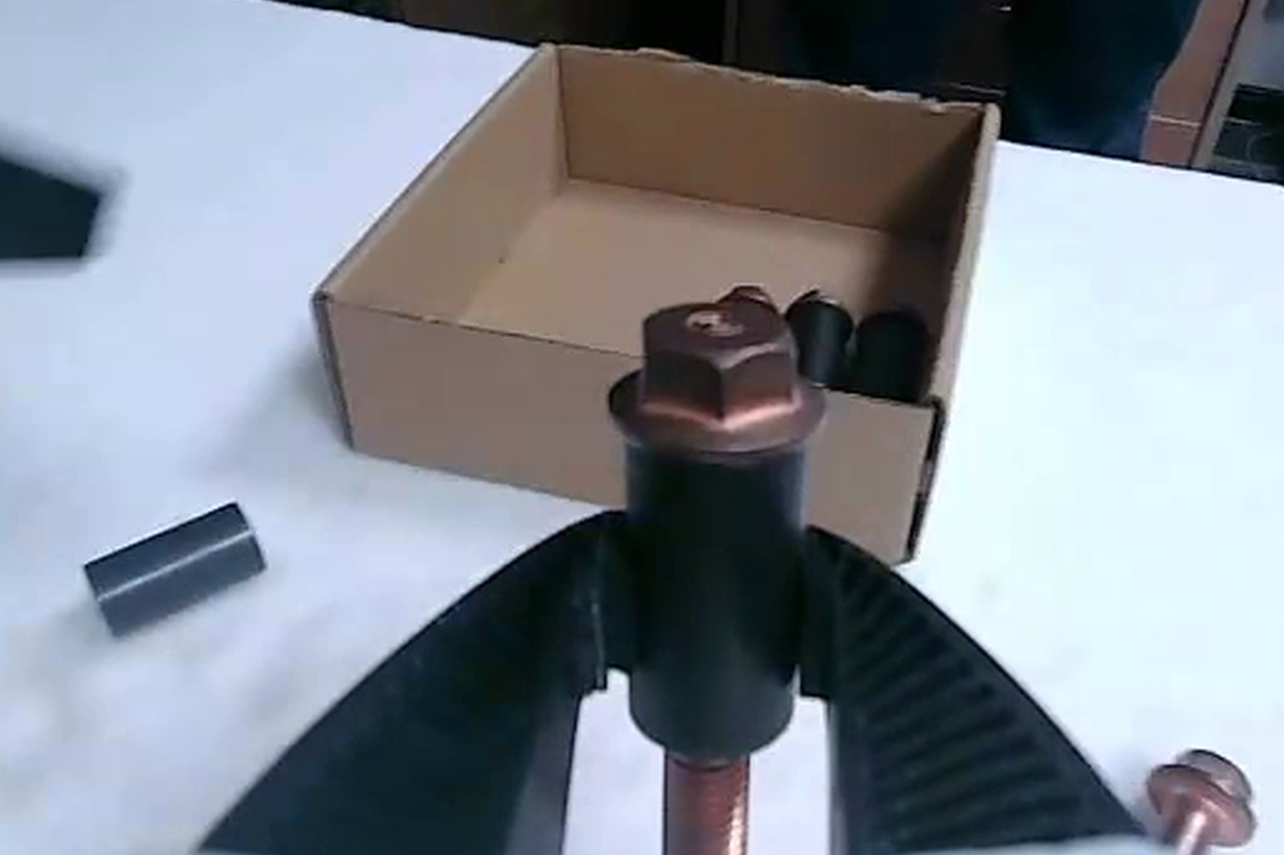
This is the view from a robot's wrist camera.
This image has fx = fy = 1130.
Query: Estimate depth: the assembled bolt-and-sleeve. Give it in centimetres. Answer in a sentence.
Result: The depth at the assembled bolt-and-sleeve is 11.2 cm.
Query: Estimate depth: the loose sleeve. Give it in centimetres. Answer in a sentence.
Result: The depth at the loose sleeve is 24.8 cm.
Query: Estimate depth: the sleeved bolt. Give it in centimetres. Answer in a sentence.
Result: The depth at the sleeved bolt is 11.5 cm.
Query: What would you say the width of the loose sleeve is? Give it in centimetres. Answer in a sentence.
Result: The breadth of the loose sleeve is about 1.8 cm.
